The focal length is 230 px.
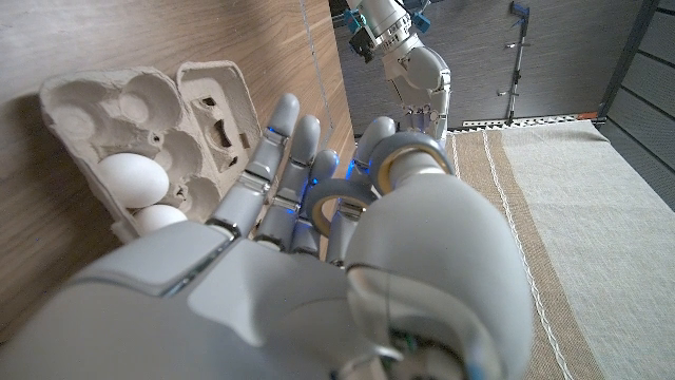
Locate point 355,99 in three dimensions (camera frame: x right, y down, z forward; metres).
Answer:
(0.120, -0.783, 2.023)

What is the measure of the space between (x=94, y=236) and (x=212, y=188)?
105 millimetres

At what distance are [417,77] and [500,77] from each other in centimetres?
191.3

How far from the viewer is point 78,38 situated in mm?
192

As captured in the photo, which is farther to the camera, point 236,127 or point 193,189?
point 236,127

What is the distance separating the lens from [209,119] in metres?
0.289

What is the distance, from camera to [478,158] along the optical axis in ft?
2.748

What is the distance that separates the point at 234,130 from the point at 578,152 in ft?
3.283

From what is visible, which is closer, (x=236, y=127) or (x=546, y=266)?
(x=236, y=127)

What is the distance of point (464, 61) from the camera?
1.750m

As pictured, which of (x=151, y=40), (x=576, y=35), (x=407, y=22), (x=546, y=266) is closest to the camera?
(x=151, y=40)

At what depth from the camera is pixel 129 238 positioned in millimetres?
171

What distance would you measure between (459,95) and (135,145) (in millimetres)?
2153

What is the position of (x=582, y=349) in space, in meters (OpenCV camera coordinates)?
(0.430, 0.251, 0.419)

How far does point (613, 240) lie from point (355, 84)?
70.30 inches

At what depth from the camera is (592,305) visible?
461mm

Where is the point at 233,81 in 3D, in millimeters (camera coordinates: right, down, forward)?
(-149, -148, 322)

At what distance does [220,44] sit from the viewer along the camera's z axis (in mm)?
330

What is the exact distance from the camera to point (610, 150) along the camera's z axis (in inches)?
28.52

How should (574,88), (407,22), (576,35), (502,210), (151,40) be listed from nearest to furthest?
(151,40)
(407,22)
(502,210)
(576,35)
(574,88)

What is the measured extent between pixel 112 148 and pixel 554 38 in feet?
7.548

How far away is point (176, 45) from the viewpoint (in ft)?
0.883

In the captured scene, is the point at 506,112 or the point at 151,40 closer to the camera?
the point at 151,40
